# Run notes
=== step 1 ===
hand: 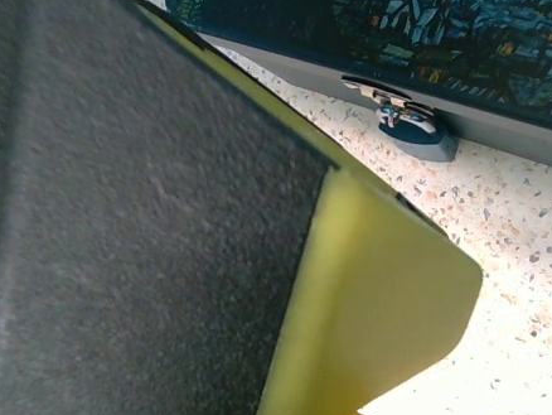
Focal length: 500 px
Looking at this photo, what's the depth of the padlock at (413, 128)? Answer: 17 cm
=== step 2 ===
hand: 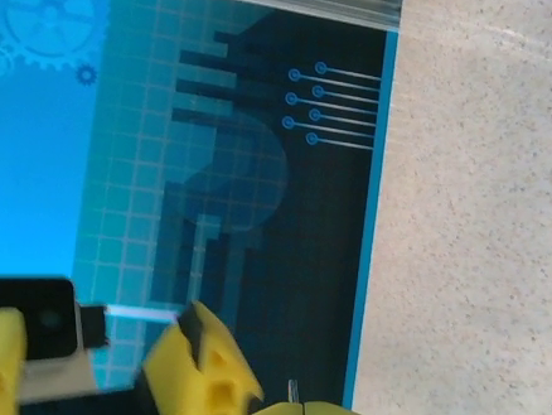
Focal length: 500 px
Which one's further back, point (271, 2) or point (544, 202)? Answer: point (271, 2)
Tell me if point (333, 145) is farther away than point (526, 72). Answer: yes
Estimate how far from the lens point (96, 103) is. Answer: 72 cm
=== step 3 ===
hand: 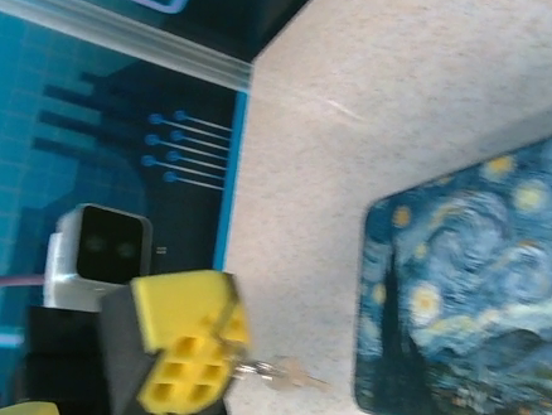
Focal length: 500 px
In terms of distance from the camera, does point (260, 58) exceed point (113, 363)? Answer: yes
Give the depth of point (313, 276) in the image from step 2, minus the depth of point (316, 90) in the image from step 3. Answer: 14 cm
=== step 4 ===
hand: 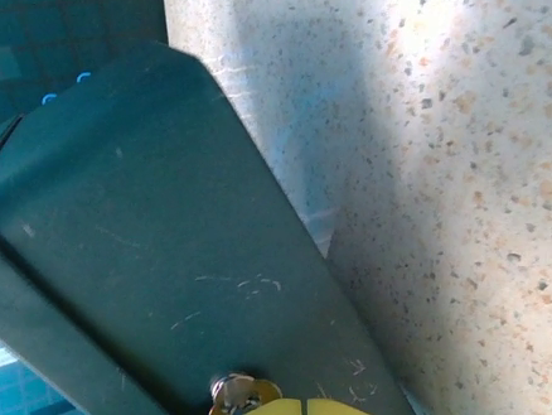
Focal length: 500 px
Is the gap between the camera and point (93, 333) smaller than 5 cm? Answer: no
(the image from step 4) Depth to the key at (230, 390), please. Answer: 13 cm
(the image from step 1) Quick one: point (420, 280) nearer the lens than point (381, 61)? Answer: yes
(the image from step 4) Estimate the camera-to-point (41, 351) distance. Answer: 12 cm
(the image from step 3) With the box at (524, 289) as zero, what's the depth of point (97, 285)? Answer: 6 cm
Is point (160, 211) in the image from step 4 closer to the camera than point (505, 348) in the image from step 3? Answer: yes
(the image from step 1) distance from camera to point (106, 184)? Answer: 5 cm
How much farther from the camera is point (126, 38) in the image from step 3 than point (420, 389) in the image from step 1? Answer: 64 cm
